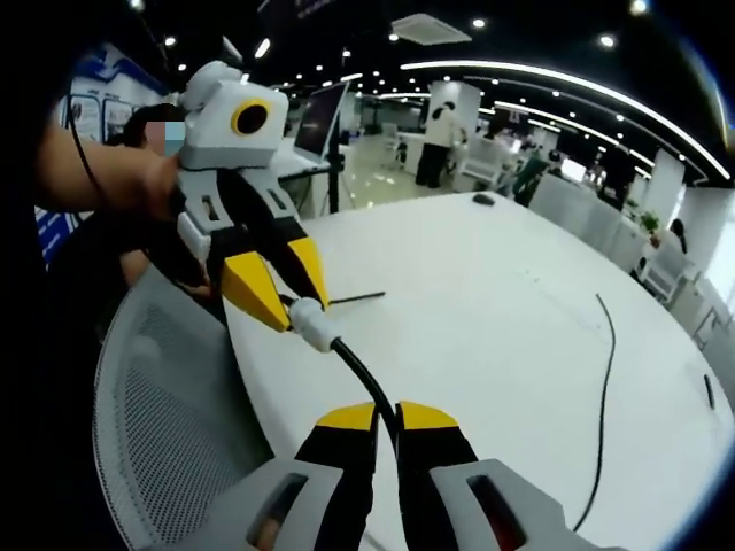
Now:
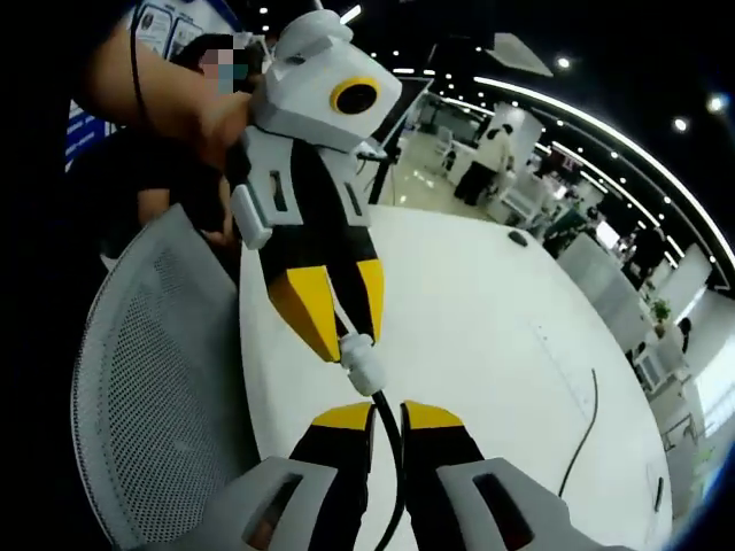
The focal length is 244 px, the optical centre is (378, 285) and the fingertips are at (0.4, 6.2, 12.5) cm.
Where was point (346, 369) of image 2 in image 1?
[300, 333]
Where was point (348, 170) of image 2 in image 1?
[269, 180]
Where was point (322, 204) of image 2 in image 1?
[249, 210]
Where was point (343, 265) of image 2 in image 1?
[279, 251]
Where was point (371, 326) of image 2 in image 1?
[316, 293]
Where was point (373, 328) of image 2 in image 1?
[319, 295]
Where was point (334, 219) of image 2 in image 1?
[263, 217]
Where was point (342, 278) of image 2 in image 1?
[280, 260]
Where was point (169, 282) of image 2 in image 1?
[161, 334]
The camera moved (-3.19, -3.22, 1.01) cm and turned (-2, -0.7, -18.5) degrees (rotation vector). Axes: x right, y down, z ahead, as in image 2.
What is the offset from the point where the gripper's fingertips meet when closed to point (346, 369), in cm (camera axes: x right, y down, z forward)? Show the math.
In image 1: (300, 333)
Lens distortion: small
With the camera's turn undone = (300, 333) rotated by (2, 0.7, 18.5) degrees = (294, 298)
Disparity in y = 298 − 369 = -71 px
Pixels from centre = 298 − 285 = 13 px
Depth = (focal length × move down − pixels from centre × move ahead) ÷ disparity = (244 × (-3.22) − 13 × 1.01) ÷ (-71) = (-785.68 − 13.13) ÷ (-71) = -798.81 ÷ (-71) = 11.3 cm
Right of the camera ≈ -1.6 cm
Down from the camera ≈ 4.1 cm
From the fingertips = (right, down, depth) − fingertips = (-1.6, 4.1, 11.3) − (0.4, 6.2, 12.5) = (-2.0, -2.1, -1.2) cm
Would closing now pinch that exact spot? no
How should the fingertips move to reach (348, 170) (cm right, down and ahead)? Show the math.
In image 1: (269, 180)
Lens distortion: too large to triangulate
Estimated depth ≈ 14.0 cm
Right of the camera ≈ -1.9 cm
Down from the camera ≈ -7.3 cm
From the fingertips = (right, down, depth) − fingertips = (-1.9, -7.3, 14.0) − (0.4, 6.2, 12.5) = (-2.3, -13.5, 1.5) cm
Would closing now pinch that exact spot? no
